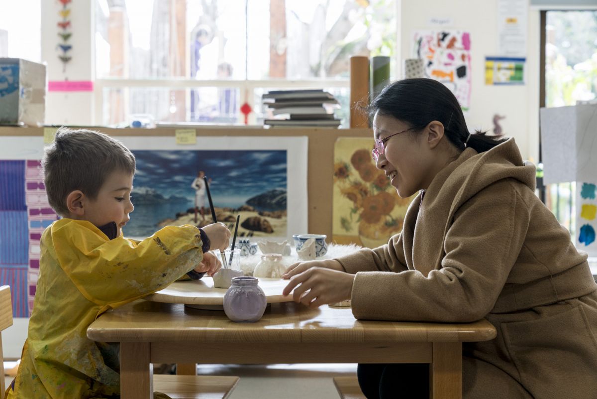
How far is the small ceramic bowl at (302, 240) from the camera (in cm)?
203.1
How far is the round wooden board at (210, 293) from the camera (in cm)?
117.4
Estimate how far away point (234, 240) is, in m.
1.391
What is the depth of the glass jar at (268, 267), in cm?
153.0
